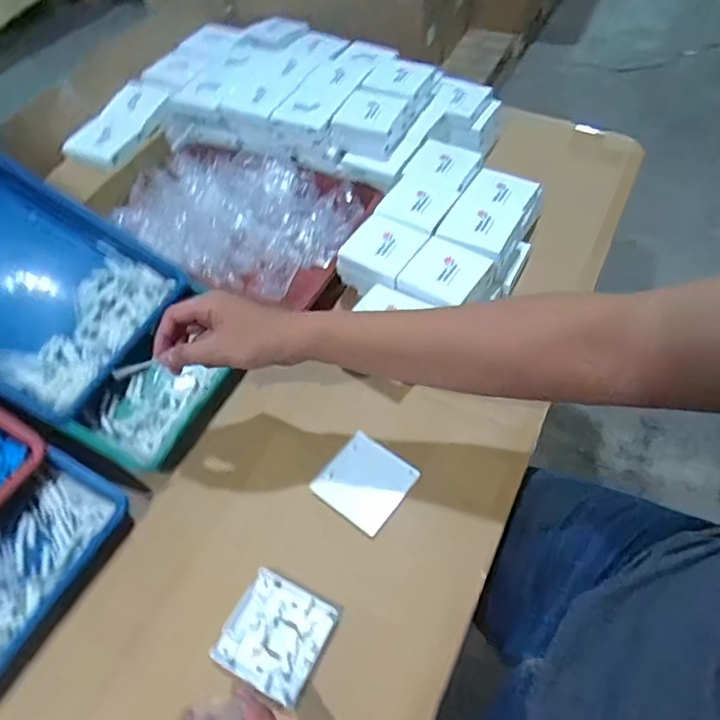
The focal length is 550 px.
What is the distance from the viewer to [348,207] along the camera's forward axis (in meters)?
0.81

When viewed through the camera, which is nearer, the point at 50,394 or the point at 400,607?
the point at 400,607

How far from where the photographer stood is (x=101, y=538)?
569 mm

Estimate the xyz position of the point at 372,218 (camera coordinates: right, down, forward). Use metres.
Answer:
(0.016, -0.186, 0.724)

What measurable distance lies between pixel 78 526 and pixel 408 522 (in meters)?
0.34

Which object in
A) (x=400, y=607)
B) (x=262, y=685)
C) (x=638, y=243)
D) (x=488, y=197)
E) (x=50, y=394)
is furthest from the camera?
(x=638, y=243)

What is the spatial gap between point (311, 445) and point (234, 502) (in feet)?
0.34

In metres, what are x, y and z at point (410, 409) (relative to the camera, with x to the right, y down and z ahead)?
(0.060, 0.059, 0.656)

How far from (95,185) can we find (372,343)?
0.53 m

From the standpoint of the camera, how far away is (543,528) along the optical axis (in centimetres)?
54.0

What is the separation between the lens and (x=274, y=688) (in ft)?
1.57

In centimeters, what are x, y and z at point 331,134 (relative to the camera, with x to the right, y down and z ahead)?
(-4.0, -32.0, 78.4)

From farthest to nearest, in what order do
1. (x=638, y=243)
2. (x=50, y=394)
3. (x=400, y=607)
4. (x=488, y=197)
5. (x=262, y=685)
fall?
(x=638, y=243) > (x=488, y=197) > (x=50, y=394) > (x=400, y=607) > (x=262, y=685)

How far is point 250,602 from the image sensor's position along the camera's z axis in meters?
0.52

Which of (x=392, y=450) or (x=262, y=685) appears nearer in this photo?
(x=262, y=685)

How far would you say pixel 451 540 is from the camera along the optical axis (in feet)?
1.85

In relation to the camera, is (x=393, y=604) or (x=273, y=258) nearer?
(x=393, y=604)

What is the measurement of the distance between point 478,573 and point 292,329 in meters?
0.31

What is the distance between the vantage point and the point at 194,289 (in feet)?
2.29

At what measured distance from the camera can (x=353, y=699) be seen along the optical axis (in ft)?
1.60

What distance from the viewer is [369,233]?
70.9 cm

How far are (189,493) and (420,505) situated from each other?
249 mm

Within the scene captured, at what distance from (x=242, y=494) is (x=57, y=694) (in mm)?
236
